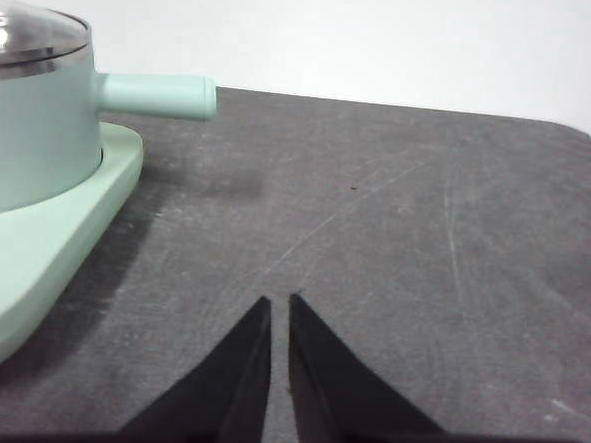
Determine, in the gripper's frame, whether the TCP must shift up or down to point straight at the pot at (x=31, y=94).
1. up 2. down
1. up

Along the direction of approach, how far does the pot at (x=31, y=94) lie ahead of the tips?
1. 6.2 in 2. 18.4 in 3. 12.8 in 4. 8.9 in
1. 6.2 in

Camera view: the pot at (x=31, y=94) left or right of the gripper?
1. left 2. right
1. left

